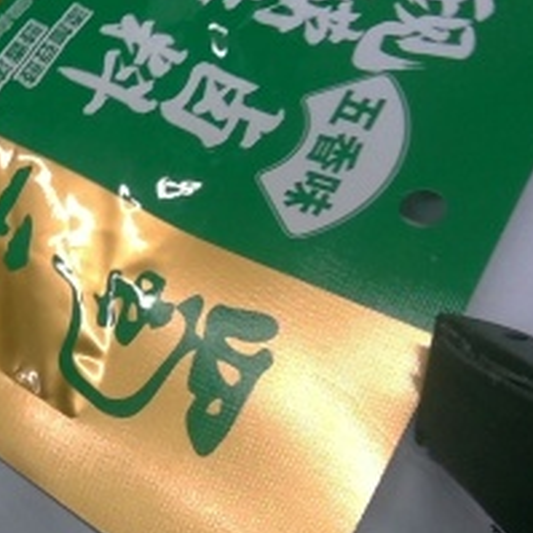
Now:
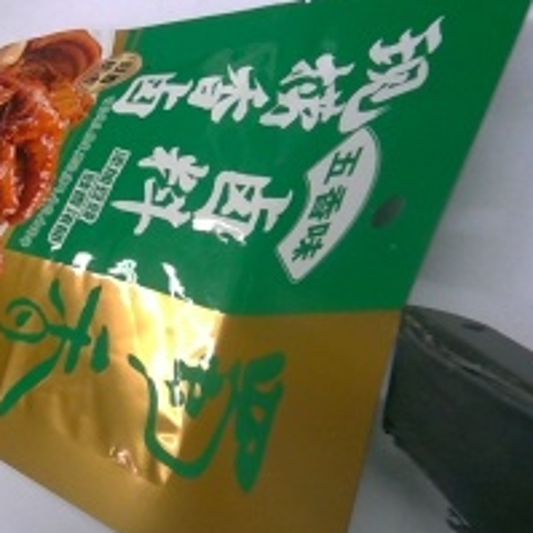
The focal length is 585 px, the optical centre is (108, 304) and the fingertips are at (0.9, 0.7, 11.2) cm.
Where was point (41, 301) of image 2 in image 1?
out of view
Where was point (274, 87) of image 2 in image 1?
out of view
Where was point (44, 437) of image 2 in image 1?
out of view
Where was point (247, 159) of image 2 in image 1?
[234, 56]
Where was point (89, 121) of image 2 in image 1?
out of view
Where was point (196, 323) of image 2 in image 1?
[141, 232]
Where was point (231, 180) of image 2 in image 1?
[210, 75]
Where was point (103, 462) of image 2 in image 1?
[2, 379]
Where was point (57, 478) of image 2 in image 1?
out of view
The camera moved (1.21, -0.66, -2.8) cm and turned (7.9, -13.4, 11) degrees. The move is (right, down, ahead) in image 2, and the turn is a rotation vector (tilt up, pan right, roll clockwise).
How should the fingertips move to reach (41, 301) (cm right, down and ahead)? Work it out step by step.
In image 1: out of view, so can't triangulate
Estimated depth ≈ 17.4 cm
Right of the camera = (x - centre x) · depth / focal length = (41 - 108) · 17.4 / 585 = -2.0 cm
Down from the camera = (y - centre y) · depth / focal length = (301 - 304) · 17.4 / 585 = -0.1 cm
Offset = (right, down, depth) - fingertips = (-2.0, -0.1, 17.4) - (0.9, 0.7, 11.2) = (-2.9, -0.8, 6.2) cm
Would the fingertips close on that exact spot? no
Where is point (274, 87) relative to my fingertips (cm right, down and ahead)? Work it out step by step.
In image 1: out of view, so can't triangulate
Estimated depth ≈ 16.6 cm
Right of the camera = (x - centre x) · depth / focal length = (274 - 108) · 16.6 / 585 = 4.7 cm
Down from the camera = (y - centre y) · depth / focal length = (87 - 304) · 16.6 / 585 = -6.2 cm
Offset = (right, down, depth) - fingertips = (4.7, -6.2, 16.6) - (0.9, 0.7, 11.2) = (3.8, -6.9, 5.4) cm
Would the fingertips close on that exact spot? no
